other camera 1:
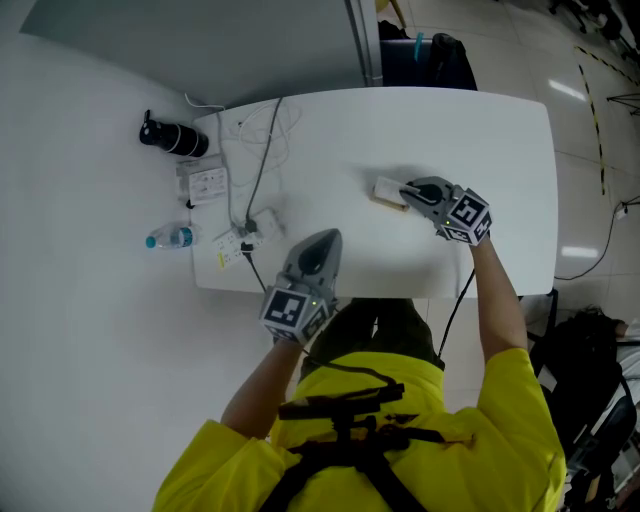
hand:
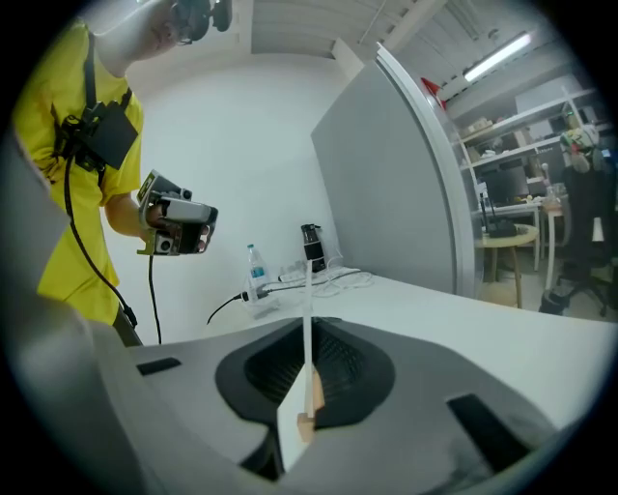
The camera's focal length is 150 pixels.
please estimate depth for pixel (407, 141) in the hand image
Around 0.313 metres

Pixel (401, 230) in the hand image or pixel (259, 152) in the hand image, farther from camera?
Pixel (259, 152) in the hand image

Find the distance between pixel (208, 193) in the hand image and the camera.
Around 0.663 metres

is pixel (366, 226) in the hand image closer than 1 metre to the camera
Yes

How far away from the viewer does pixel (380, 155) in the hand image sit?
Around 0.405 metres

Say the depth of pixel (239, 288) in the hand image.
Around 0.710 metres

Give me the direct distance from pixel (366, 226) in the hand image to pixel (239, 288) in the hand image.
Around 0.683 metres

